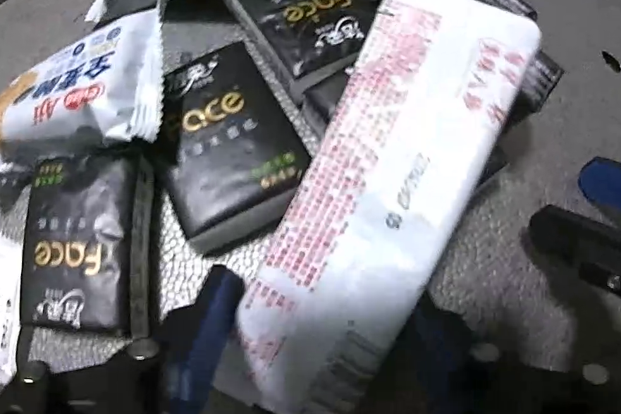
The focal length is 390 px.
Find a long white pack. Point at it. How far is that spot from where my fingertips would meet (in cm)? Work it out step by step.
Where the fingertips would meet: at (309, 275), depth ≈ 13.1 cm
Long white pack: at (396, 174), depth ≈ 10.1 cm
Ahead = object depth − fingertip depth = 10.1 − 13.1 = -3.0 cm
Right of the fingertips ≈ 2.3 cm
Down from the fingertips ≈ -3.5 cm
Total distance = √(ahead² + right² + down²) = √((-3.0)² + 2.3² + (-3.5)²) = 5.2 cm
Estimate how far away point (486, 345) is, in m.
0.074
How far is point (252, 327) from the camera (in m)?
0.102
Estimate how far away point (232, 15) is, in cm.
17.2
